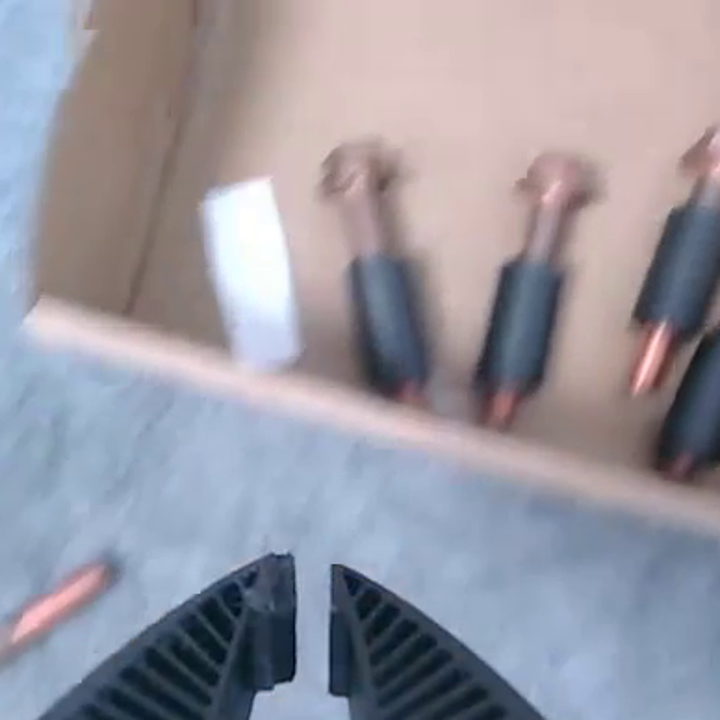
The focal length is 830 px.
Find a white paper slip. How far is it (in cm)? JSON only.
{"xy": [249, 270], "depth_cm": 23.0}
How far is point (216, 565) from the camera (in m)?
0.230
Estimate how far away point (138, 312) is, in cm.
22.8
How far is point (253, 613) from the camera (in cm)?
12.0
